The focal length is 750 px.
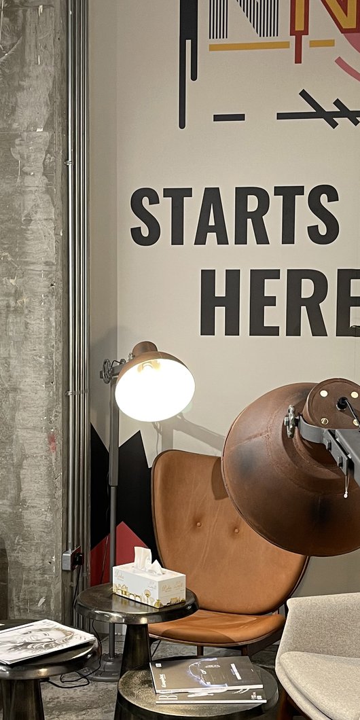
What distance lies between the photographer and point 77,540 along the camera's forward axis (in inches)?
140

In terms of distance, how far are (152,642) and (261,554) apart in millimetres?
820

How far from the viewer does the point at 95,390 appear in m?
3.95

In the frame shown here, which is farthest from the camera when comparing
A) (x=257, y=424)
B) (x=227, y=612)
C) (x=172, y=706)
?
(x=227, y=612)

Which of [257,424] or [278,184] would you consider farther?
[278,184]

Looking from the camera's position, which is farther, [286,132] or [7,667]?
[286,132]

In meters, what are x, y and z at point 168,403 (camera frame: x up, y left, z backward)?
(-0.18, 0.05, -3.11)

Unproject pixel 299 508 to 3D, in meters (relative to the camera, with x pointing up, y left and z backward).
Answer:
(-0.13, -0.10, -0.66)

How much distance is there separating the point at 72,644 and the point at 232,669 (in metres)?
0.51

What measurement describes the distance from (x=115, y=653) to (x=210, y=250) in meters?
2.05

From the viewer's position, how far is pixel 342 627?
2.78 meters

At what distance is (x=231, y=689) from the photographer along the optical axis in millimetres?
2207

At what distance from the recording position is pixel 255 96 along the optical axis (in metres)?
3.80

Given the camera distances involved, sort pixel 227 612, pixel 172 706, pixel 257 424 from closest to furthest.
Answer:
1. pixel 257 424
2. pixel 172 706
3. pixel 227 612

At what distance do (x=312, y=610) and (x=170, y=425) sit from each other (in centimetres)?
142

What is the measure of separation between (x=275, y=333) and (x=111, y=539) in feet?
4.31

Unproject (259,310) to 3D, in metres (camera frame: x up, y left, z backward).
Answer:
(0.25, -0.41, -3.84)

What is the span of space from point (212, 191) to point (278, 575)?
1.92 meters

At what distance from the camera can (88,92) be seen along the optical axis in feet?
12.0

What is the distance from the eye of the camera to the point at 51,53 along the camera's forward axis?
10.9ft

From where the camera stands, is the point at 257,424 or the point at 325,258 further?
the point at 325,258

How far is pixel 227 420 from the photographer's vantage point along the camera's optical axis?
12.9 ft

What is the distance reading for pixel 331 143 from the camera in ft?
12.3
